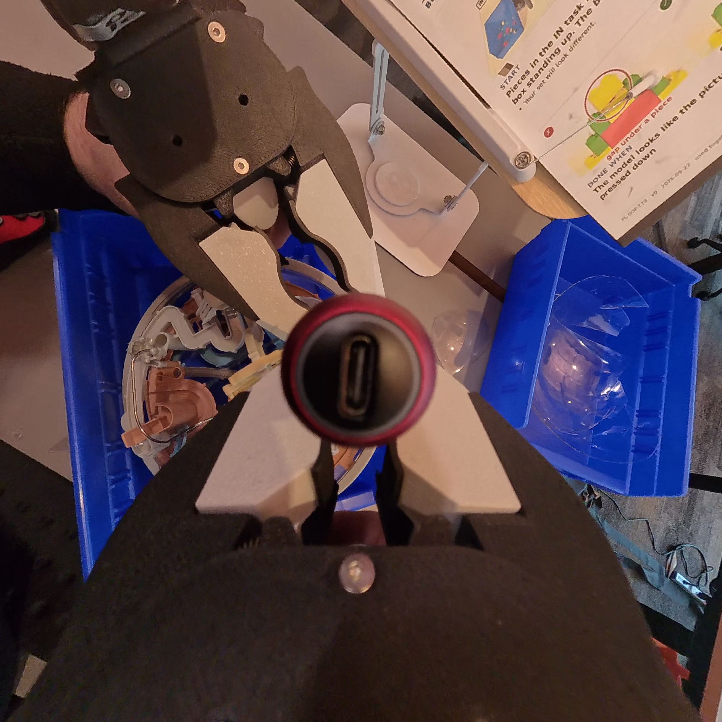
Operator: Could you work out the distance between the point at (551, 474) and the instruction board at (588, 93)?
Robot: 29.7 centimeters or so.
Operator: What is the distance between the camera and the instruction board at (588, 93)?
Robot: 22.5 centimeters or so.
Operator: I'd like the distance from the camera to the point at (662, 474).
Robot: About 34.7 centimeters.
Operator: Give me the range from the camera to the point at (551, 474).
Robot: 7.0 centimeters.
